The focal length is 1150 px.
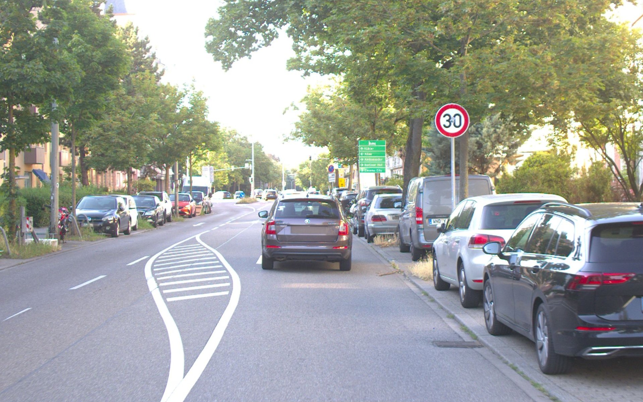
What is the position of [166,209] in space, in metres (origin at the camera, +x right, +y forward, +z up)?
(-7.05, 52.29, -0.40)

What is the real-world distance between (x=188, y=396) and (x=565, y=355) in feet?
10.3

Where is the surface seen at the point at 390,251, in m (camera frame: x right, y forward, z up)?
(1.73, 28.90, -1.26)

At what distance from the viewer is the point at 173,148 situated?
61.5 metres

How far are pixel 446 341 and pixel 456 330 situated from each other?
98 centimetres

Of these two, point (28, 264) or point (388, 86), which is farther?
point (388, 86)

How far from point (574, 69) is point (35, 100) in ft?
50.1

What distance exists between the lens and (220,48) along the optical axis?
3026cm

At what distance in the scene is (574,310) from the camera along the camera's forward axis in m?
9.19

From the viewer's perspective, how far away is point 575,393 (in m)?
9.07

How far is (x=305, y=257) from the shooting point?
68.7 feet

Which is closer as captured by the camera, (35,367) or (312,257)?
(35,367)

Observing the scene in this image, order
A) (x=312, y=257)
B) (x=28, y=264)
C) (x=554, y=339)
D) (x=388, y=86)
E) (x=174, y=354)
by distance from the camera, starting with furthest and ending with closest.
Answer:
(x=388, y=86)
(x=28, y=264)
(x=312, y=257)
(x=174, y=354)
(x=554, y=339)

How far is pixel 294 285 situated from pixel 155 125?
105 ft

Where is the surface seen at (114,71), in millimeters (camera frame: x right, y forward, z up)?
(-6959, 38742, 4341)

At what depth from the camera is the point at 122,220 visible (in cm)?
3978

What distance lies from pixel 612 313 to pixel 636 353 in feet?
1.16

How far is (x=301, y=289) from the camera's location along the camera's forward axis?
1814cm

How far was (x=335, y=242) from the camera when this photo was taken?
2089cm

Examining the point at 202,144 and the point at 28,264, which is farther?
the point at 202,144

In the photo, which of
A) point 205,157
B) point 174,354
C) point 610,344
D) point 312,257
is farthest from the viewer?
point 205,157

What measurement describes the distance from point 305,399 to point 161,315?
5.64m

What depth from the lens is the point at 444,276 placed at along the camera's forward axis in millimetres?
17904
